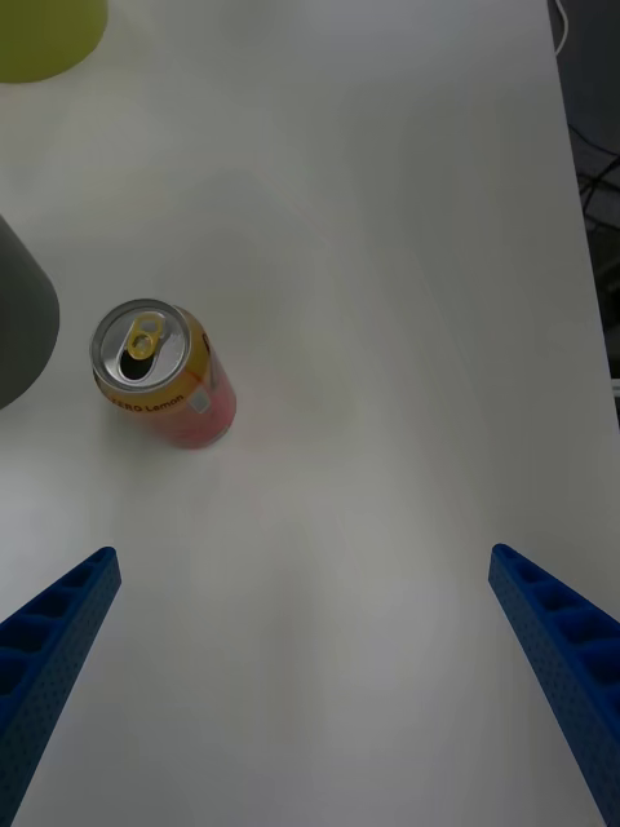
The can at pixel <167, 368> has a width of 61 millimeters.
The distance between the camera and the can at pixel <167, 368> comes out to 265 millimeters.
